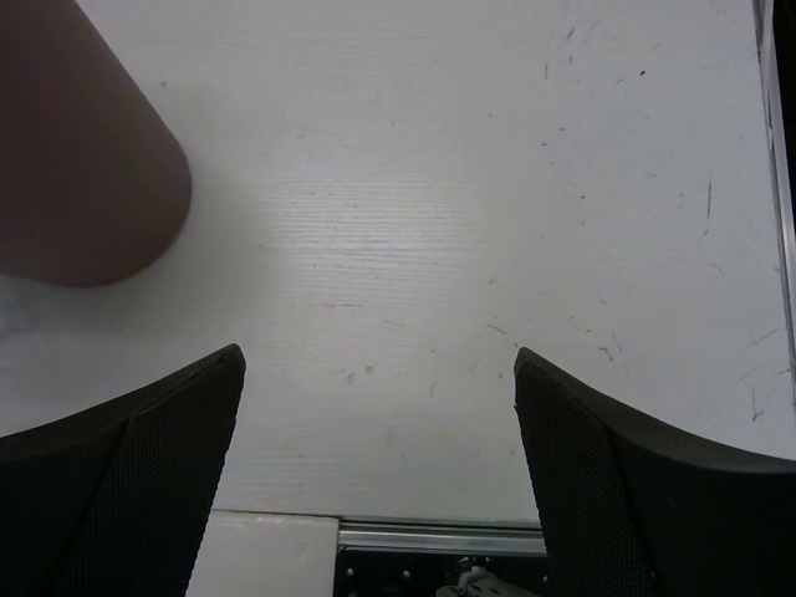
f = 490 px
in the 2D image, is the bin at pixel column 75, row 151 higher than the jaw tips yes
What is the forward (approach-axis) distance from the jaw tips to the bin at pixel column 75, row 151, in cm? about 13 cm
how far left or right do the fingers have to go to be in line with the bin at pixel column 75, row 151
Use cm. left: 16 cm
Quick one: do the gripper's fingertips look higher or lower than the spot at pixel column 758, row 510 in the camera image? higher
